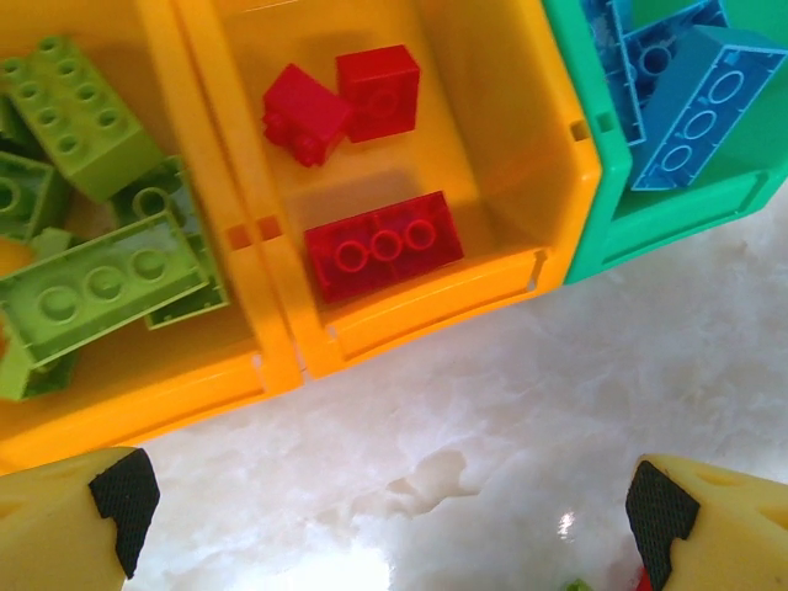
how long the lime green brick located at 89,132 is?
(A) 3.0 cm
(B) 4.3 cm
(C) 6.1 cm
(D) 2.1 cm
Answer:
(C) 6.1 cm
Ignore everything else; how wide is the lime green brick located at 89,132?
(A) 3.2 cm
(B) 17.3 cm
(C) 5.6 cm
(D) 9.9 cm
Answer:
(A) 3.2 cm
Which is closer to the camera if you compare the lime green brick located at 89,132 and the green container located at 631,222?
(A) the lime green brick
(B) the green container
Answer:
(A) the lime green brick
